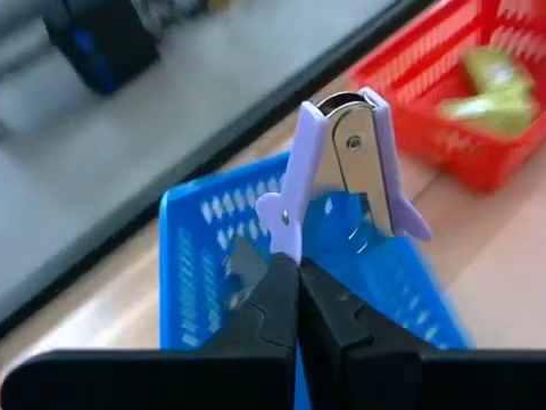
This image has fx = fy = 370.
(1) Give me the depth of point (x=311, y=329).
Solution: 83 millimeters
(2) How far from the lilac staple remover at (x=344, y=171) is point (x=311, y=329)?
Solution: 65 millimeters
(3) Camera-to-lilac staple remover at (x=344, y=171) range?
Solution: 131 millimeters
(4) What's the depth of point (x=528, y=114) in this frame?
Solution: 328 millimeters
